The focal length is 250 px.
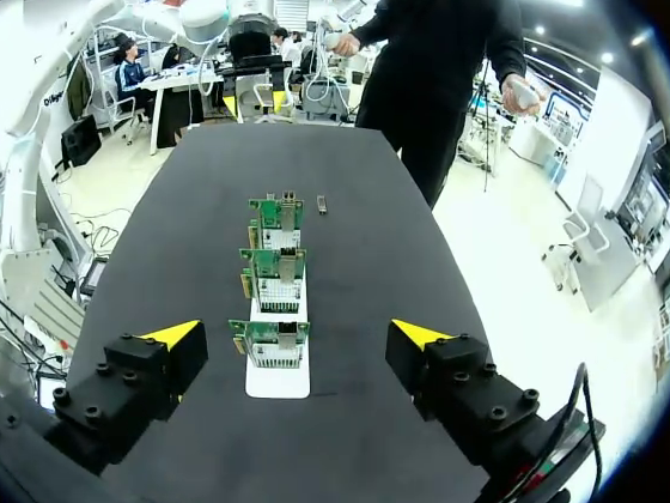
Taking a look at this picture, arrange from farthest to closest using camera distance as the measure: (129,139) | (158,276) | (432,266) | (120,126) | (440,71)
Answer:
1. (120,126)
2. (129,139)
3. (440,71)
4. (432,266)
5. (158,276)

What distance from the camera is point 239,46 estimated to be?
28.0cm

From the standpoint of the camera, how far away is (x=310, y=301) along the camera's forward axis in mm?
369

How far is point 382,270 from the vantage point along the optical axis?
42.4 centimetres

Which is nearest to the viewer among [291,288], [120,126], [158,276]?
[291,288]

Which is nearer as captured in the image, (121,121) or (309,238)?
(309,238)

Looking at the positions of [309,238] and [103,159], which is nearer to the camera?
[309,238]

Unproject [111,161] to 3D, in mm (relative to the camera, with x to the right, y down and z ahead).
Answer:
(-2413, -970, 1825)

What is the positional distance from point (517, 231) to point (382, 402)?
91.77 inches

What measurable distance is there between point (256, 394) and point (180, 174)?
1.778 ft

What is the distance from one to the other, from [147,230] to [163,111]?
2.328 m

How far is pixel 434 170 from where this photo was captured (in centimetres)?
87.6

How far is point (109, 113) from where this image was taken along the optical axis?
2.037 metres

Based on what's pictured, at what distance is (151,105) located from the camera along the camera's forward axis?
5.815ft

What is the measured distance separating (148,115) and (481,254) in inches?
129.91

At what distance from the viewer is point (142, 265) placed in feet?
1.159

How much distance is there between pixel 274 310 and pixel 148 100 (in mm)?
2923

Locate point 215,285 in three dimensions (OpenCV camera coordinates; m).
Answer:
(-0.182, 0.055, 0.359)

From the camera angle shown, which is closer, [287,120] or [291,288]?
[291,288]

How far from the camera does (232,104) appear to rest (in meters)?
0.335

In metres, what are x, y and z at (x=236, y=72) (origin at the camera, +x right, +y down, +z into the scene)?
(-0.162, -0.308, 0.331)

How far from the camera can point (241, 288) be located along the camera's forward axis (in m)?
0.363

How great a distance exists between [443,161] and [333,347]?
809 mm
